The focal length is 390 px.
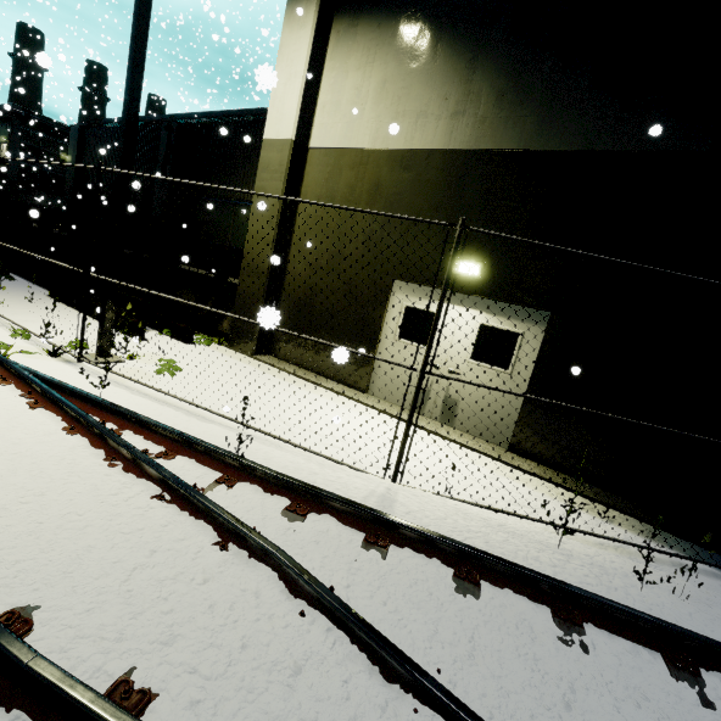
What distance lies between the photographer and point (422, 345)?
772 cm

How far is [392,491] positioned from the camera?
14.0 ft

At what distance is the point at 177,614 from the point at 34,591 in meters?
0.79

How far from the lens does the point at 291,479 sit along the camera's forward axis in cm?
359

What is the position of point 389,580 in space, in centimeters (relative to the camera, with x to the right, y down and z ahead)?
(21, 161, 289)

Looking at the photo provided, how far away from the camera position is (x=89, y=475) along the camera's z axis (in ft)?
10.9

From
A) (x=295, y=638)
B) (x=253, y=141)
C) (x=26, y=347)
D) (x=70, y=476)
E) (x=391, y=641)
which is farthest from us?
(x=253, y=141)

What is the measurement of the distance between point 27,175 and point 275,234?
66.1 meters

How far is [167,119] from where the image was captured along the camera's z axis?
46.5 feet

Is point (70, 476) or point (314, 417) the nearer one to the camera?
point (70, 476)

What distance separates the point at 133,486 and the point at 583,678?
3512 millimetres

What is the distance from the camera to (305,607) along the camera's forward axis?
2.50 meters

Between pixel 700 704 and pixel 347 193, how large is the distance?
8608 mm

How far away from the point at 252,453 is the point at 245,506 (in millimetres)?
1089

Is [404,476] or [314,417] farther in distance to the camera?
[314,417]

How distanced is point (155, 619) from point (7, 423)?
118 inches

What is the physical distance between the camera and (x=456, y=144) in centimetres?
713

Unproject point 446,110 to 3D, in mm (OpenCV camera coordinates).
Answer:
(1592, -4651, 7205)

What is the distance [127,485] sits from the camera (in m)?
3.28

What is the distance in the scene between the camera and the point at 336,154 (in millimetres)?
8526

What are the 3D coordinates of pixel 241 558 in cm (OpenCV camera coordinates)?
(-85, 141, 279)

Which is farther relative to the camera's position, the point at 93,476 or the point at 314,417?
the point at 314,417

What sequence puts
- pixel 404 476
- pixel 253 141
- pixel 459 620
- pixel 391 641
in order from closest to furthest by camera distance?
pixel 391 641 < pixel 459 620 < pixel 404 476 < pixel 253 141
